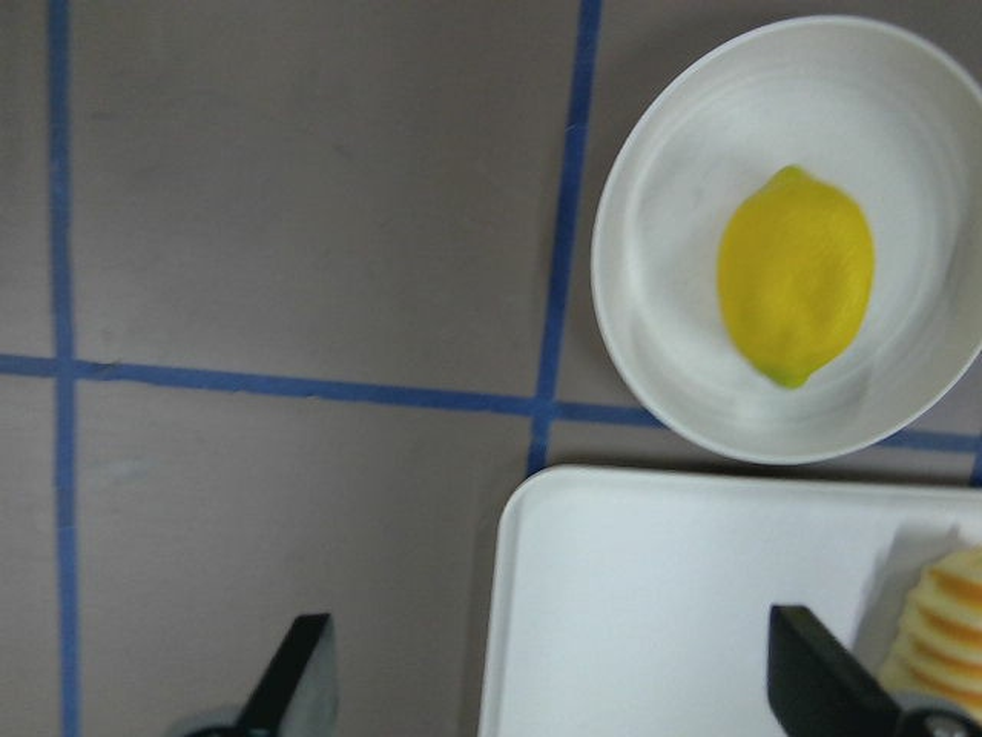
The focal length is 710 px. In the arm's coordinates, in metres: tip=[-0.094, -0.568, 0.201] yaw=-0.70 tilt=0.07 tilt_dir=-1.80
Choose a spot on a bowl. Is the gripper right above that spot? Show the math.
Bowl: pixel (847, 99)
Spot straight below the gripper: (506, 420)
Offset right in the picture ≈ 0.159 m
Offset up in the picture ≈ 0.152 m
Picture right, in the arm's axes = (cos(yaw), sin(yaw)) = (cos(-0.70), sin(-0.70)) = (0.765, -0.644)
Picture up, in the arm's axes = (-sin(yaw), cos(yaw)) = (0.644, 0.765)
Move = offset right * picture right + offset up * picture up = 0.159 * (0.765, -0.644) + 0.152 * (0.644, 0.765) = (0.220, 0.014) m
New position = tip + move = (-0.094, -0.568) + (0.220, 0.014) = (0.126, -0.554) m
Length of the move = sqrt(0.220^2 + 0.014^2) = 0.220 m
Lined up (within 0.02 m)? 0.220 >= 0.02, so no
